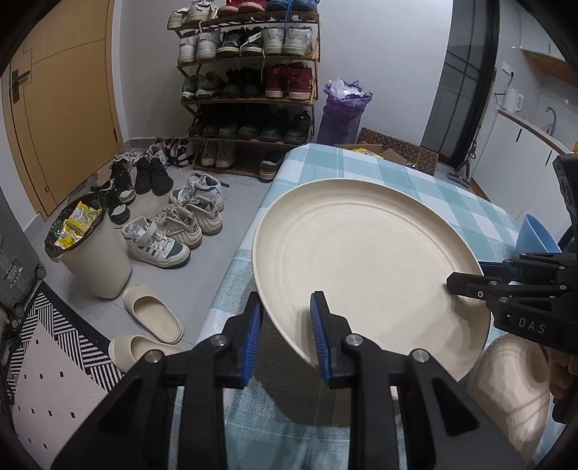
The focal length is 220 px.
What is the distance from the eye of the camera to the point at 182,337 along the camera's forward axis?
0.554m

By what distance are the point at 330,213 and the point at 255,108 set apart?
1.054 metres

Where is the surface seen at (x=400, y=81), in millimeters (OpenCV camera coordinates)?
(579, -813, 814)

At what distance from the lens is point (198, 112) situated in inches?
41.10

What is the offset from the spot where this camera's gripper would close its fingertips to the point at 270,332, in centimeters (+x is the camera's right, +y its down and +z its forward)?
(-1.4, 4.0, 3.8)

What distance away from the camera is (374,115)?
39.05 inches

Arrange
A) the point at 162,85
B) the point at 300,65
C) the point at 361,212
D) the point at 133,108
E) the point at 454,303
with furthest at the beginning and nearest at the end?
the point at 133,108, the point at 162,85, the point at 300,65, the point at 361,212, the point at 454,303

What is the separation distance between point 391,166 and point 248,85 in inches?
30.47

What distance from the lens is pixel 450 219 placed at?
0.318 m

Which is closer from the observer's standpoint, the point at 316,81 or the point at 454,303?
the point at 454,303

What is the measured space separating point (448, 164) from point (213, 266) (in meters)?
2.117

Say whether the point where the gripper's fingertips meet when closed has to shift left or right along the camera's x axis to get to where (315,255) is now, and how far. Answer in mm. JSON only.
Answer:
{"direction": "right", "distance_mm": 21}

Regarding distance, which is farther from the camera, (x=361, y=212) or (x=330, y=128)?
(x=330, y=128)

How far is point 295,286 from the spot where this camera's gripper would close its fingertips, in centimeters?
1.5

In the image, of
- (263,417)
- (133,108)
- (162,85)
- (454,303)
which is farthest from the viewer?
(133,108)

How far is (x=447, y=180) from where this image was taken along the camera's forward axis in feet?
5.055

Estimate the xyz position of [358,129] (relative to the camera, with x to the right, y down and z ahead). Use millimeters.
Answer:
(386, -602, 1060)

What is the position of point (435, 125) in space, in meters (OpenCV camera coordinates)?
(1.280, -0.986, 1.413)

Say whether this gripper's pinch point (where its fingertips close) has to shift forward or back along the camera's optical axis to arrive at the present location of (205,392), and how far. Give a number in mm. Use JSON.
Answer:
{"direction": "back", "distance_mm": 80}

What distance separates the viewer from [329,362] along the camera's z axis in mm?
71

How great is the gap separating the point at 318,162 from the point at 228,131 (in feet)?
2.512

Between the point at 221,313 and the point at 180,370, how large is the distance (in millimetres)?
114

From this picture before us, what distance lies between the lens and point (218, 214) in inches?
32.60

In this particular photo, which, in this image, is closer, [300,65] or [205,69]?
[300,65]

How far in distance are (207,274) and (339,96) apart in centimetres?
82.4

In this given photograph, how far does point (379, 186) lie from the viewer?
0.203 metres

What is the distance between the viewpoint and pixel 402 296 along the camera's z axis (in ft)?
0.483
